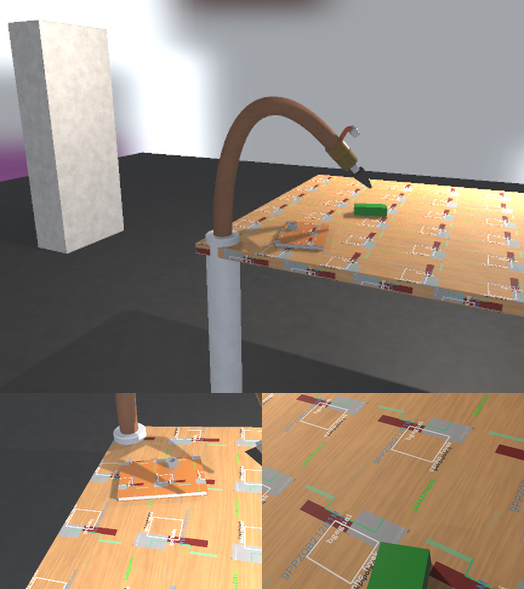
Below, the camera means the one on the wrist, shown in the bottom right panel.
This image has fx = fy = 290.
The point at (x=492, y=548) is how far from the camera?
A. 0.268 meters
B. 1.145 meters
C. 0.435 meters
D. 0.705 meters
A
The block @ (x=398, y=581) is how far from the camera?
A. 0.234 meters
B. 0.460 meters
A
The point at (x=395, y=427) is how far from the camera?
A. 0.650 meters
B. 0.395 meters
B
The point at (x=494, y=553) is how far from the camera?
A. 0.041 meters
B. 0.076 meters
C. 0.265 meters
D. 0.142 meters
C
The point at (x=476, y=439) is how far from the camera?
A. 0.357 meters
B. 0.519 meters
A
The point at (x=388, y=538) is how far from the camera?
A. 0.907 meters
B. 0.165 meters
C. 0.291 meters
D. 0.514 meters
C
